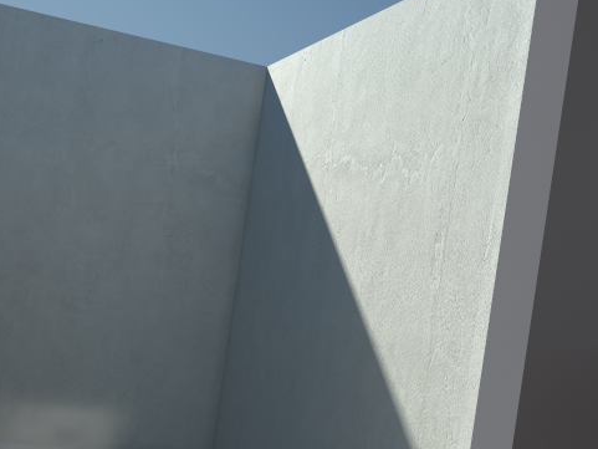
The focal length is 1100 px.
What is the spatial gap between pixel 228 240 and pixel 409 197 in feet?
0.88

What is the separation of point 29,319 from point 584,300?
0.73 m

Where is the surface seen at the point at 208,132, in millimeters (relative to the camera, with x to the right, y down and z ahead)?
(-116, -115, 1413)

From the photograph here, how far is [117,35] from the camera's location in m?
1.37

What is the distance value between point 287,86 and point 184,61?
141 millimetres

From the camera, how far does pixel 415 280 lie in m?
1.52

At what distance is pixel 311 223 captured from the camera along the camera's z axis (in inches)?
57.6

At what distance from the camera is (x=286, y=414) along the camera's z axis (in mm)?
1438

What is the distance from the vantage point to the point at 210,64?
1418 millimetres

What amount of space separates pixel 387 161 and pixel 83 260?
436 mm

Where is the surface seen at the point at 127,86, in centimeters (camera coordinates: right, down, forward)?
(-21, -17, 137)

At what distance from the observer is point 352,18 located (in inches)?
58.9

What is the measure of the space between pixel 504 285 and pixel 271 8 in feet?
1.59

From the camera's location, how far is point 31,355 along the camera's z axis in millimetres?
1313

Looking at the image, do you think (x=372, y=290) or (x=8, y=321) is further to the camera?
(x=372, y=290)

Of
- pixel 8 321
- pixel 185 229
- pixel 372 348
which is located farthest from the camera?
pixel 372 348

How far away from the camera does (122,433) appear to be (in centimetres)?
135

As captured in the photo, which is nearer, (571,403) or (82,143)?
(82,143)

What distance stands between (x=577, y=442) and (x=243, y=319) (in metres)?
0.48

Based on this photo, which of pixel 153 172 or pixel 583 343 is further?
pixel 583 343

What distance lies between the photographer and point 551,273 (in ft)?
4.81

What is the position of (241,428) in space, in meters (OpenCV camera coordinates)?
(-0.07, 0.26, 1.41)

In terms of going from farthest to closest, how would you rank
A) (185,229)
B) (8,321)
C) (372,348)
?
(372,348), (185,229), (8,321)
